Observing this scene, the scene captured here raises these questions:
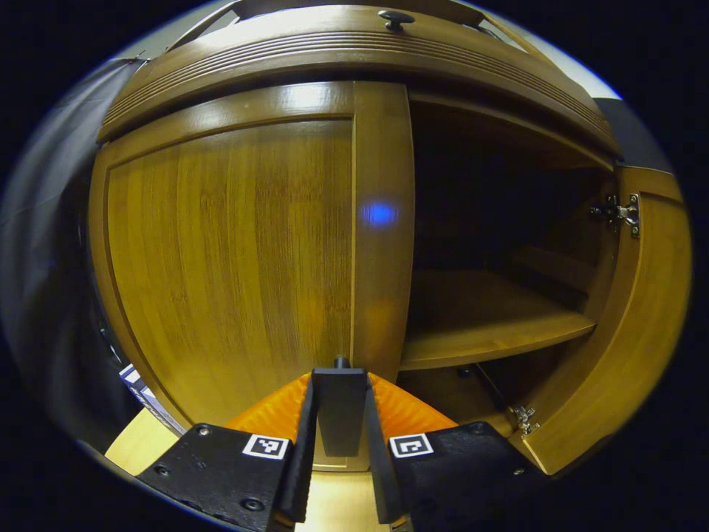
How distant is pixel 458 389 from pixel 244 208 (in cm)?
54.6

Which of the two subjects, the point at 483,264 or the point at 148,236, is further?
the point at 483,264

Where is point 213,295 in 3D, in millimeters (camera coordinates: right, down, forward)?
(-89, 21, 130)

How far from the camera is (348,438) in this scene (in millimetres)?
127

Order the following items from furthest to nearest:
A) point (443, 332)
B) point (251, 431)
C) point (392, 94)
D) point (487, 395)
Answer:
point (487, 395), point (443, 332), point (392, 94), point (251, 431)

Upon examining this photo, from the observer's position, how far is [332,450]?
13.1 cm

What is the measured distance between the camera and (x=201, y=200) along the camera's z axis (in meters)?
0.111

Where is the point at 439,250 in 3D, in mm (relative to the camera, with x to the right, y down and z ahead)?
(158, -34, 419)

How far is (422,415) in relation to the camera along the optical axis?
82mm

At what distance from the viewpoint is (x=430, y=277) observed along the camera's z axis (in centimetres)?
37.4

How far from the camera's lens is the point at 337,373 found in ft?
0.383

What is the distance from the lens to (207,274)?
125 millimetres

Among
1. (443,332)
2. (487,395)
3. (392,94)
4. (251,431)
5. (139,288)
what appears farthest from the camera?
(487,395)

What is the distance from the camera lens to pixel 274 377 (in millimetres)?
153

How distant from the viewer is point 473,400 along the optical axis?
37.6cm

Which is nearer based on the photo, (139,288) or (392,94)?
(392,94)

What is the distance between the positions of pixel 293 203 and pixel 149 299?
140 mm

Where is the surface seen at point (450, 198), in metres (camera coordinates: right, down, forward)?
(0.176, -0.139, 0.389)

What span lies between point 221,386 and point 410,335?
175mm

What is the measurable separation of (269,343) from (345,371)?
5.8 centimetres

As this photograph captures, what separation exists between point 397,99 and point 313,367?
0.201 meters

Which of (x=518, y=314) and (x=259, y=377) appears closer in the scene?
(x=259, y=377)

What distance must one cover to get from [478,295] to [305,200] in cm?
27.1
